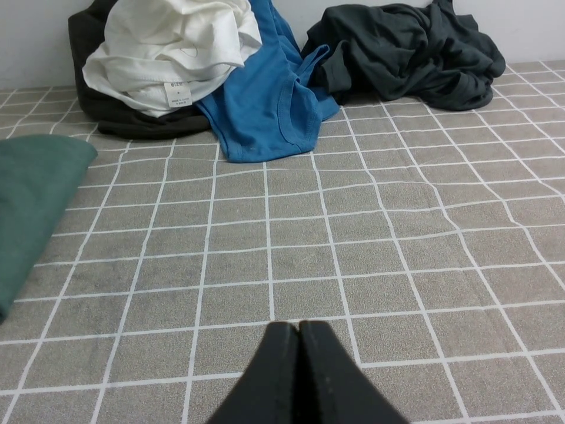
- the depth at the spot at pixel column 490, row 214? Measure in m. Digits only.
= 0.457
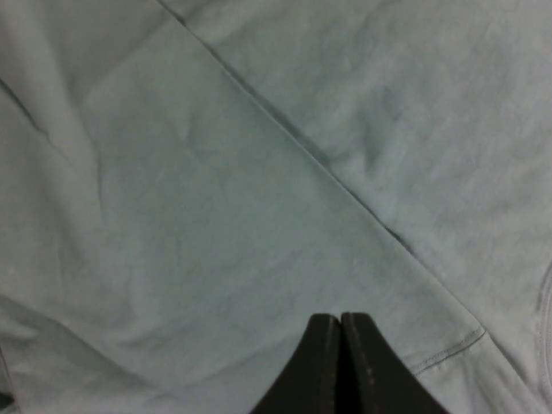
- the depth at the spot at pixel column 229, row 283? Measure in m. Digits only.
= 0.285
